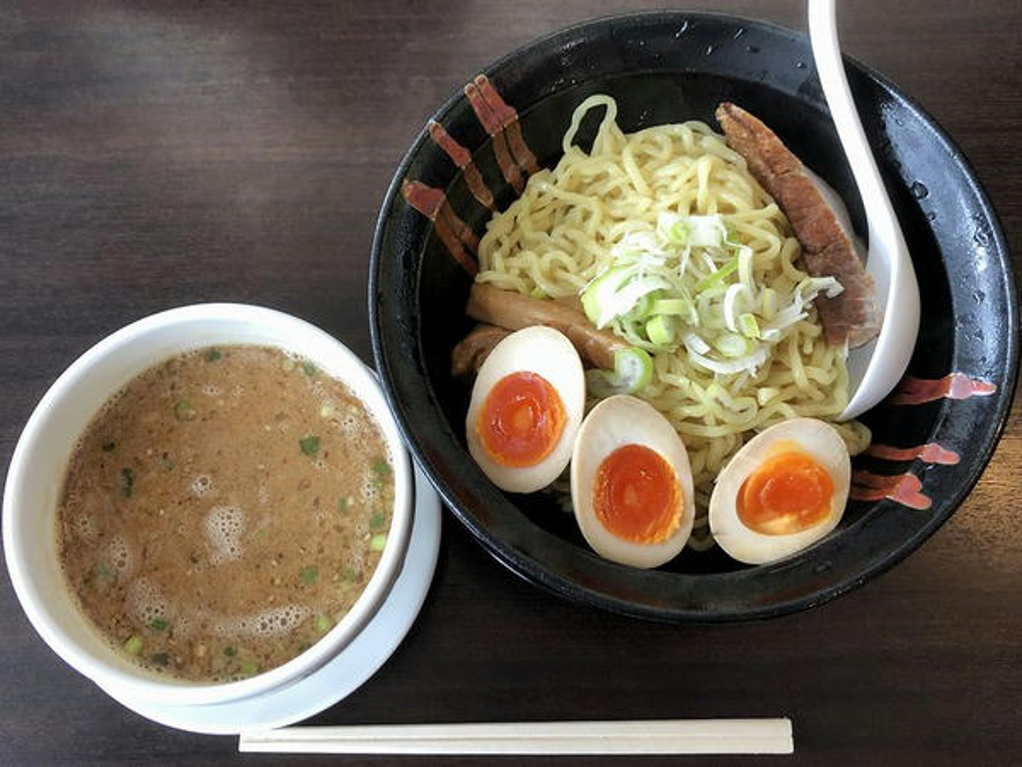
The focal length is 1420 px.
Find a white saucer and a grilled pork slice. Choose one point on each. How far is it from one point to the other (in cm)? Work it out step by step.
White saucer: pixel (338, 667), depth ≈ 50.1 cm
Grilled pork slice: pixel (808, 227), depth ≈ 54.0 cm
Offset across the image ≈ 23.6 cm
Depth offset = 54.0 − 50.1 = 3.9 cm
Total distance = √(offset across the image² + depth offset²) = √(23.6² + 3.9²) = 23.9 cm
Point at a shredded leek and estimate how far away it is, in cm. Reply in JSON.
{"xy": [690, 302], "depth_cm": 51.6}
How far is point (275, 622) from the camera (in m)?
0.473
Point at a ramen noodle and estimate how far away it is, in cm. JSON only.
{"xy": [631, 229], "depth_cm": 54.7}
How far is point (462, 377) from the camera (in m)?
0.539
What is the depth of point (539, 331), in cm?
51.8
